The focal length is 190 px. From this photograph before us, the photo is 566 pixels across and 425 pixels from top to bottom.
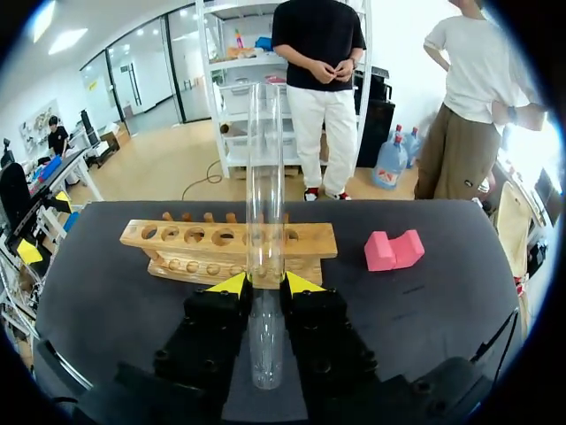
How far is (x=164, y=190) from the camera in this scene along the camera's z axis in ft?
5.315

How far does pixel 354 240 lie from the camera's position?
0.853 feet

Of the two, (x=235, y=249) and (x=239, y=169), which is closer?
(x=235, y=249)

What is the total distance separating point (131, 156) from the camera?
7.414 ft

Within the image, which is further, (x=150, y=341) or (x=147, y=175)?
(x=147, y=175)

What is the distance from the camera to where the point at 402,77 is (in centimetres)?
119.2

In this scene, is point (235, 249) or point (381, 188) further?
point (381, 188)

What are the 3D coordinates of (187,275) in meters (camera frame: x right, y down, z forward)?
(-0.111, 0.091, 0.215)

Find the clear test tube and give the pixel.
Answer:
[266, 177]

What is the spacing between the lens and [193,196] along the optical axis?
1535 mm

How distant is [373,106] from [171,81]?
3.073 m

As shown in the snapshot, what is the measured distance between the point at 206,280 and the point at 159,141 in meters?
3.070

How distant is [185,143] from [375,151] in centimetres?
234.3

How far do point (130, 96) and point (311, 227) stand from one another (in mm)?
4828

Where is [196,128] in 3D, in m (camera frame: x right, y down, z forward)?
(-1.206, -1.248, 2.664)

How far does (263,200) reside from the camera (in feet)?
0.326

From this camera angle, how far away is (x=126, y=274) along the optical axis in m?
0.217

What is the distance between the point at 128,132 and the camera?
2847mm
